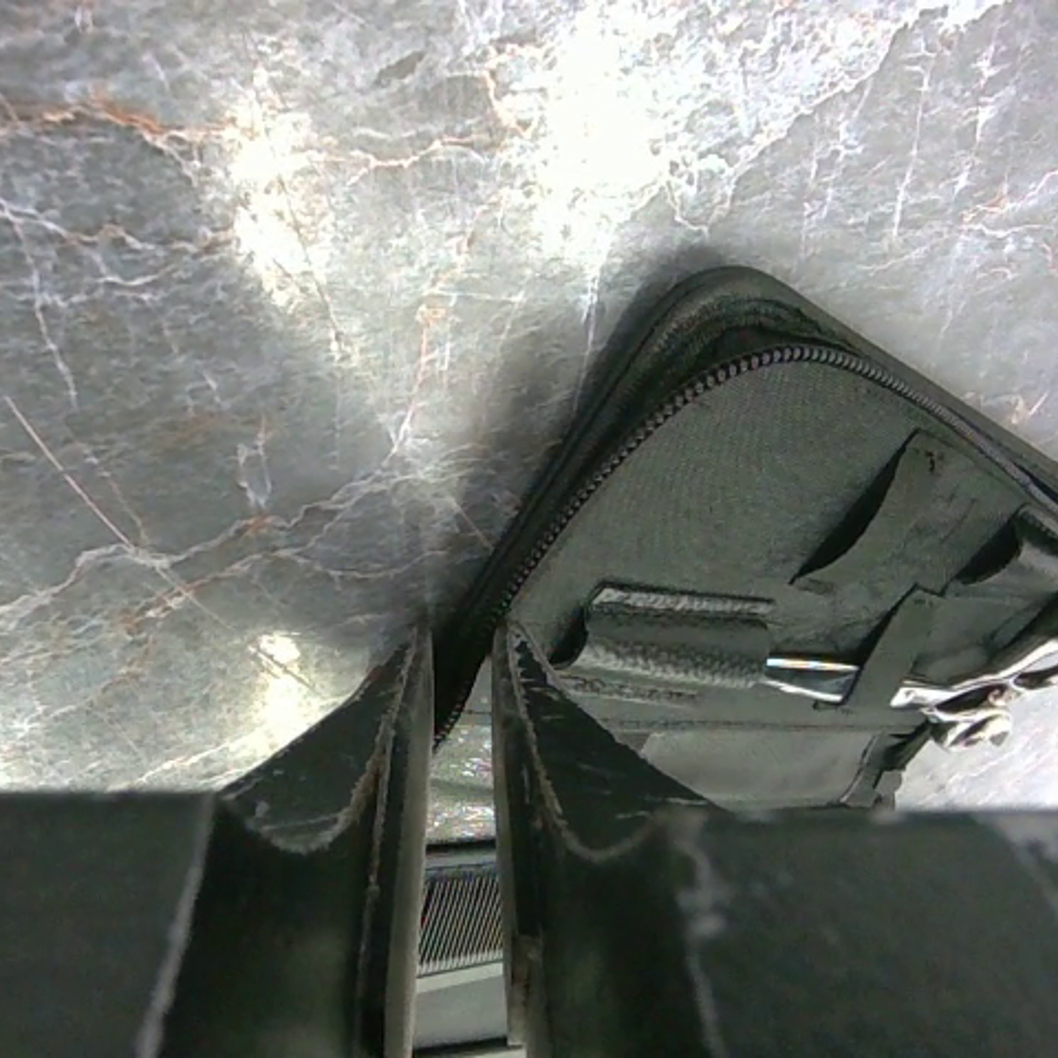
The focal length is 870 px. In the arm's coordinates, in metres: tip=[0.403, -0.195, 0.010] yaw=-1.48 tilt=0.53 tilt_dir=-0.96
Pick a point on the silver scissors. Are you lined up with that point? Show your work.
Silver scissors: at (825, 682)
Going straight down, the gripper lands at: (459, 640)
Gap right in the picture ≈ 0.100 m
Gap up in the picture ≈ -0.055 m
Picture right, in the arm's axes = (cos(yaw), sin(yaw)) = (cos(-1.48), sin(-1.48)) = (0.091, -0.996)
Picture up, in the arm's axes = (-sin(yaw), cos(yaw)) = (0.996, 0.091)
Move = gap right * picture right + gap up * picture up = 0.100 * (0.091, -0.996) + (-0.055) * (0.996, 0.091) = (-0.046, -0.105) m
Goal = tip + move = (0.403, -0.195) + (-0.046, -0.105) = (0.357, -0.300) m
Length of the move = sqrt((-0.046)^2 + (-0.105)^2) = 0.115 m
Lined up (within 0.02 m)? 0.115 >= 0.02, so no
